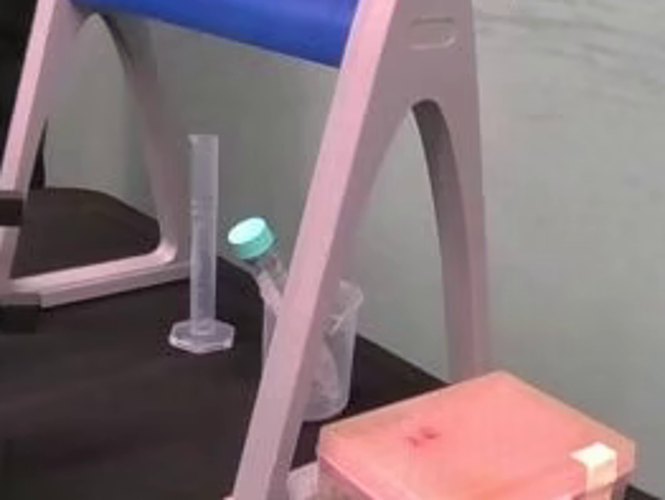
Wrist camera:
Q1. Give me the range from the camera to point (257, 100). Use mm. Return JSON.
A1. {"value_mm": 1159}

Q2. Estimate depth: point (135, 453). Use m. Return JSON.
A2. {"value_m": 0.508}

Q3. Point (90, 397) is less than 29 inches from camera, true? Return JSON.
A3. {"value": true}

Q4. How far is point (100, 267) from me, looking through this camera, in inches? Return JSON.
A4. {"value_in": 27.3}

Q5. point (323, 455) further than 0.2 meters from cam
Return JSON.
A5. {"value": true}

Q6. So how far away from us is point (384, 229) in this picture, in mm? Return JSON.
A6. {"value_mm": 1020}

